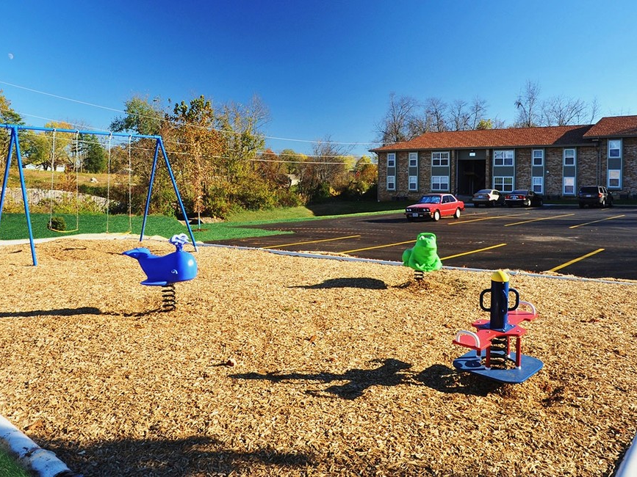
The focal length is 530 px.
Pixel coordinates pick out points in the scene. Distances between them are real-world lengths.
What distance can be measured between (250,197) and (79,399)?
3494 centimetres

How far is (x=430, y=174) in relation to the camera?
184 feet

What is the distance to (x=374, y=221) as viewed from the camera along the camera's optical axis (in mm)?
29477

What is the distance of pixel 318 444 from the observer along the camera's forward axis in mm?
3442

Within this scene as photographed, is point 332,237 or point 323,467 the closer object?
point 323,467

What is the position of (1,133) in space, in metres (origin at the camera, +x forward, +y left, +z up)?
(28.63, 17.00, 5.65)

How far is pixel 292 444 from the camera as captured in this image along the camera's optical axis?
135 inches

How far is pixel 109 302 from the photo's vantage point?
25.4 ft

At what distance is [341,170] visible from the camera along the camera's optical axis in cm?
6198

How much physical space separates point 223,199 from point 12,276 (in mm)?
25399

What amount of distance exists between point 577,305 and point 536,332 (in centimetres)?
182

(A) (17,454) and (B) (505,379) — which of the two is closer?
(A) (17,454)

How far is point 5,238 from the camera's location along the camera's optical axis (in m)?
17.2

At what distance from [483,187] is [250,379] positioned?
188 ft

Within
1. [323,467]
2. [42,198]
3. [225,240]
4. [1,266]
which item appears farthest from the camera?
[42,198]

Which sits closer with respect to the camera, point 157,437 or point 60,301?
point 157,437

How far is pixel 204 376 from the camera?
4.75 metres

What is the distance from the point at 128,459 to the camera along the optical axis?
3294 millimetres

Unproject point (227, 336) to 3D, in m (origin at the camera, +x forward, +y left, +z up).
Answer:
(5.98, 1.02, -1.10)

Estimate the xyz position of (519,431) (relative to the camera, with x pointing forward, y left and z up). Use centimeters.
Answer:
(362, -137, -132)

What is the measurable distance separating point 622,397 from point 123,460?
148 inches

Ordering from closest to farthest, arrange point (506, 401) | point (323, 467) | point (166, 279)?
point (323, 467), point (506, 401), point (166, 279)

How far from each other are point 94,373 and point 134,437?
1521mm
